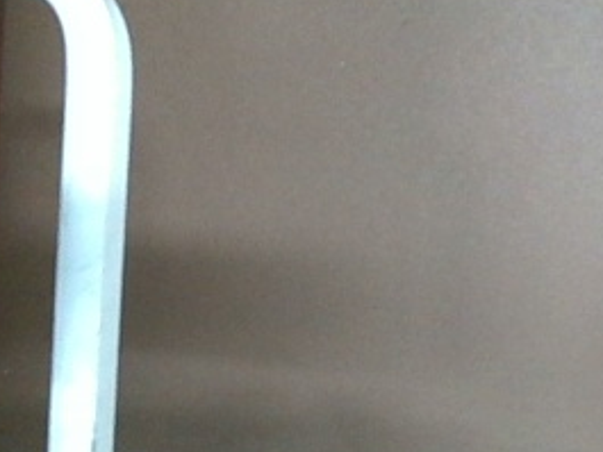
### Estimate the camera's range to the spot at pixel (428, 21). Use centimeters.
27.6 cm

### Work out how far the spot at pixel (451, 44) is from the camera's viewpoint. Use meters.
0.275 m

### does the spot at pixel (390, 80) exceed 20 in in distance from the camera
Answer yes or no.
No

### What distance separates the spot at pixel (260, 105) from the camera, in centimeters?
28.5 cm

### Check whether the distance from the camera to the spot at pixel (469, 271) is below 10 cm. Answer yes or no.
No

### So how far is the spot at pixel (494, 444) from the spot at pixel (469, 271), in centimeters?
5.7 cm

